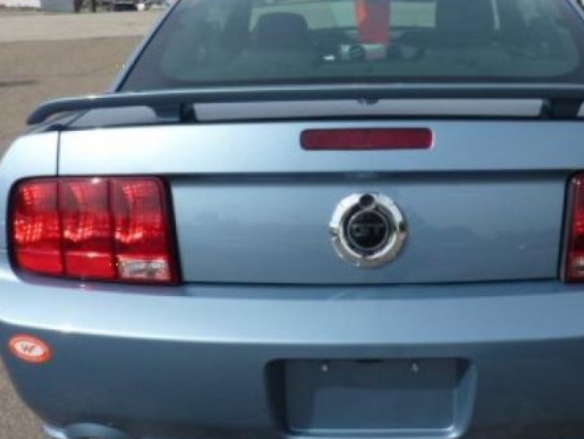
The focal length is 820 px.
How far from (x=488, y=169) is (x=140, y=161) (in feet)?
2.62

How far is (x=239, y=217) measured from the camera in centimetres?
189

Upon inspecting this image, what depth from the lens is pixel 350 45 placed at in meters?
2.75

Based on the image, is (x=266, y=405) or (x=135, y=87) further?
(x=135, y=87)

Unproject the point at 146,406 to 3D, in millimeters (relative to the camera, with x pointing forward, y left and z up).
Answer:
(1976, 339, -438)

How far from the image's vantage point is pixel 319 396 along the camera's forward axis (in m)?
1.91

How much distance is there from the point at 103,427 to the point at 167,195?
0.60m

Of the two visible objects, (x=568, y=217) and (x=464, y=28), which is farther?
(x=464, y=28)

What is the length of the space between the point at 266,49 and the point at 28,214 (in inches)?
40.5

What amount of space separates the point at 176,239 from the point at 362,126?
0.51 m

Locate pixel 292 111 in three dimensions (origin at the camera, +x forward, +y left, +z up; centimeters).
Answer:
(195, 0, 26)

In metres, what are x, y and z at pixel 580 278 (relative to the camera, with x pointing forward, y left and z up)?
(1.84, -0.67, -0.14)

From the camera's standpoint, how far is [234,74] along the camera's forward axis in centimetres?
264

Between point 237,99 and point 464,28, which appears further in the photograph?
point 464,28

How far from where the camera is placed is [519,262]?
1.84 m

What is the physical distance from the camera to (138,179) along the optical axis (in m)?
1.94

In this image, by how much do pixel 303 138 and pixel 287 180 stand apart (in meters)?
0.10

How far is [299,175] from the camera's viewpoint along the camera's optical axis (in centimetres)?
184

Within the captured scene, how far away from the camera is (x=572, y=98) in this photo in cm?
187

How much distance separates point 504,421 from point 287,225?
0.67 metres

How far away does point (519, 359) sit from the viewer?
5.87ft
